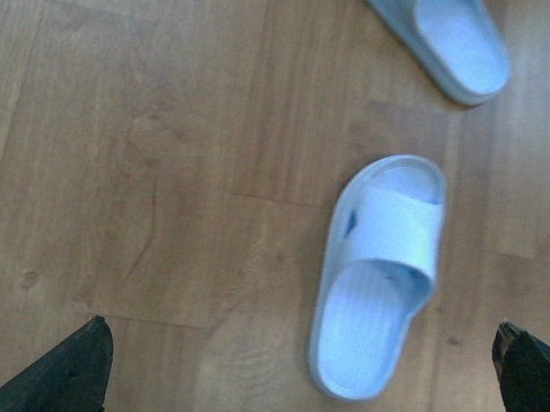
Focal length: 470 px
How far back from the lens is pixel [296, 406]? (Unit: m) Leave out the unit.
0.413
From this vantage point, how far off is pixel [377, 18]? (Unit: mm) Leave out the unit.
503
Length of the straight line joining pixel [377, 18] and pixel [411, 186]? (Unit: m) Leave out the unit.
0.185
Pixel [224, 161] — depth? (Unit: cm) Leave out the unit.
44.4
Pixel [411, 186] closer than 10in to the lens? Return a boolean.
false
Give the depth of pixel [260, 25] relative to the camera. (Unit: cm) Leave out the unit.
47.7
